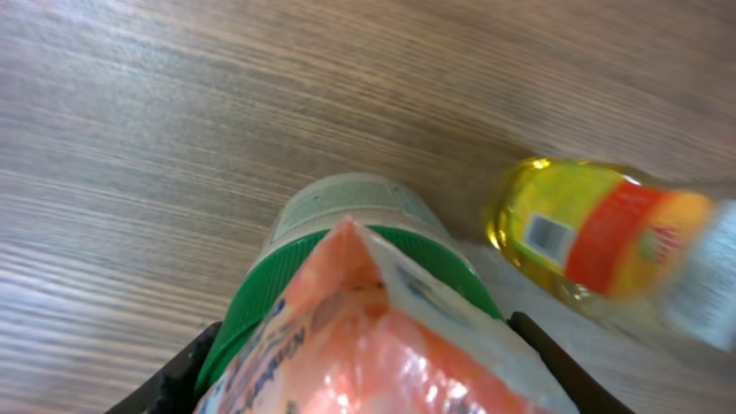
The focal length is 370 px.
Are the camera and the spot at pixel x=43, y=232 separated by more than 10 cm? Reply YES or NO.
YES
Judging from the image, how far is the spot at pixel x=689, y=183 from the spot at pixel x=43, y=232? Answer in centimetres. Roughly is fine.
approx 38 cm
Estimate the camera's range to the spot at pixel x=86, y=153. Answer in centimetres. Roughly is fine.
Somewhere near 19 cm.
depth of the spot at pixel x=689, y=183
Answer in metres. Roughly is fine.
Looks like 0.23 m.
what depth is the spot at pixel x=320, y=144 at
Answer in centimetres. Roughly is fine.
Close to 20 cm.
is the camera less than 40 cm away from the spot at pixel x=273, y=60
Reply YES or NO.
YES
